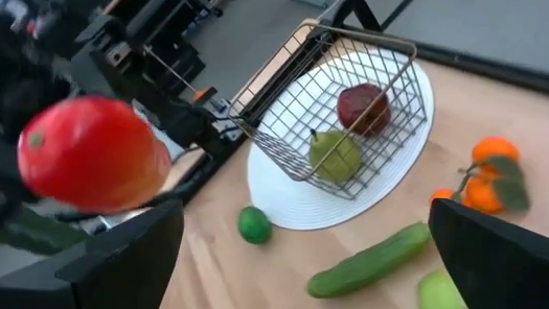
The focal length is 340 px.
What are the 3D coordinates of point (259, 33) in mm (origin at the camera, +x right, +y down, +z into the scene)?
(-138, -1135, 3171)

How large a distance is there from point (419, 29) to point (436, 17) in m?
0.10

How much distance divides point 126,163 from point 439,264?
1.144 feet

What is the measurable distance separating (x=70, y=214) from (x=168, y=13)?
3.86 m

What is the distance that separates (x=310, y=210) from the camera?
529 mm

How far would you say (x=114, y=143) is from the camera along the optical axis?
16.9 cm

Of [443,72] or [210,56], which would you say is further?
[210,56]

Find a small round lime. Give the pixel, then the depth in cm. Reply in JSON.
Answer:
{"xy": [254, 224], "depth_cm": 53.7}

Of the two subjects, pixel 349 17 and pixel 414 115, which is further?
pixel 349 17

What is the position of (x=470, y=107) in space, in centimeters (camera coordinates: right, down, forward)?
(26.2, -6.4, 45.0)

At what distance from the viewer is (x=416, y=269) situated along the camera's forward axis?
0.39m

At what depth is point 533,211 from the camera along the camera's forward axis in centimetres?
34.4

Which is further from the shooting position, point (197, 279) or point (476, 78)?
point (197, 279)

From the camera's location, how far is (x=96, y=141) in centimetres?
16.3

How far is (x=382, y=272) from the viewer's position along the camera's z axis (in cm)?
38.9

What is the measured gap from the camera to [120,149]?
170 mm

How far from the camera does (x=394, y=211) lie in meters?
0.44

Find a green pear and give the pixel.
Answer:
(335,157)

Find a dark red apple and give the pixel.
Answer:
[363,108]

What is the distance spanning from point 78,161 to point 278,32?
9.783ft

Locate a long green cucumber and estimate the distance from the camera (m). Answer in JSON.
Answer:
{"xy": [368, 260], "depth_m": 0.394}
